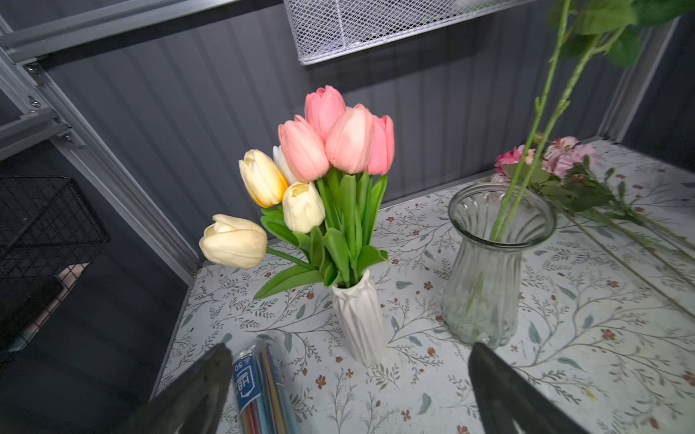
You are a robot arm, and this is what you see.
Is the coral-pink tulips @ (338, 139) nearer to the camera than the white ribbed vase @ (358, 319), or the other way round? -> the coral-pink tulips
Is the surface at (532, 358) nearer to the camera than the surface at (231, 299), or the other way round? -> the surface at (532, 358)
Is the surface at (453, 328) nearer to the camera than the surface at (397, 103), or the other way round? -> the surface at (453, 328)
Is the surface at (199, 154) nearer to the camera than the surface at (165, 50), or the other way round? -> the surface at (165, 50)
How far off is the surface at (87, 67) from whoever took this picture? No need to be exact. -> approx. 0.39 meters
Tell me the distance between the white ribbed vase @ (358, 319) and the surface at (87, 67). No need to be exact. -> approx. 0.56 meters
